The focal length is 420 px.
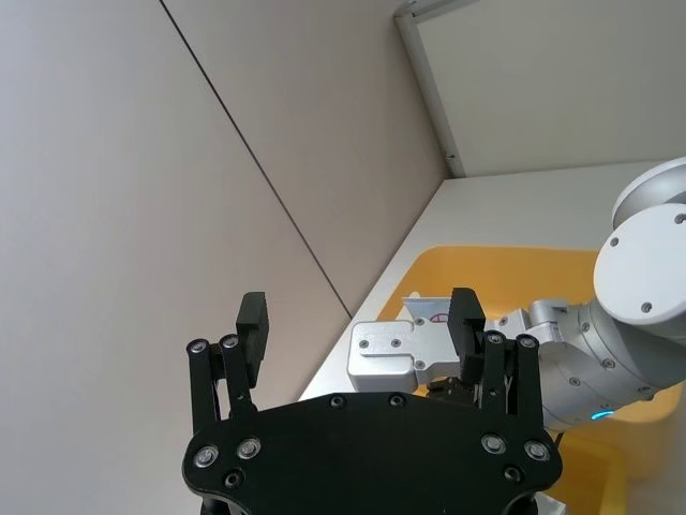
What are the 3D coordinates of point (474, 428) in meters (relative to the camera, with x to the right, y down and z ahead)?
(0.036, 0.046, 0.114)

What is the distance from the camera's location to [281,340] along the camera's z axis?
1.972 feet

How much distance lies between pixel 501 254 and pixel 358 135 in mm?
323

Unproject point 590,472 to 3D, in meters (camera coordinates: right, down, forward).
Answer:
(0.218, 0.189, 0.367)

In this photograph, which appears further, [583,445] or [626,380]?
[583,445]

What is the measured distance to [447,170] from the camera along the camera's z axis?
3.157ft

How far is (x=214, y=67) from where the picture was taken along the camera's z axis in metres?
0.486

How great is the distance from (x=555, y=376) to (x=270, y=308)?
0.416m

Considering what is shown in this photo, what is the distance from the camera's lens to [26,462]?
1.180 feet

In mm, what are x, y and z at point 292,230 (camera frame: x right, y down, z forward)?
(-73, -40, 608)

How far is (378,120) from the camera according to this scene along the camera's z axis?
0.744 meters

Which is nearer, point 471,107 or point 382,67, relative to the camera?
point 382,67

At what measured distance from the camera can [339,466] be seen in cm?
10.5

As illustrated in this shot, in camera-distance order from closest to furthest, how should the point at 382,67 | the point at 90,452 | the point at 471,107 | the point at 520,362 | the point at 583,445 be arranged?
1. the point at 520,362
2. the point at 583,445
3. the point at 90,452
4. the point at 382,67
5. the point at 471,107

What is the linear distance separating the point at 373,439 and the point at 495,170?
87.3cm

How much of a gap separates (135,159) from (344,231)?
0.351 meters

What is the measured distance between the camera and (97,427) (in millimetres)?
406

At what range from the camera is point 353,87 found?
680mm

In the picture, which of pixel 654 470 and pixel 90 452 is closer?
pixel 654 470

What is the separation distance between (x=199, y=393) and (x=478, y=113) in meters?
0.806

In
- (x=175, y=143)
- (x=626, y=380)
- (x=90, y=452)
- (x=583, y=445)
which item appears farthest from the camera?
(x=175, y=143)

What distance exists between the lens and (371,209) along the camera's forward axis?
0.751 m

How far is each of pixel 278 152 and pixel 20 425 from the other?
1.329ft
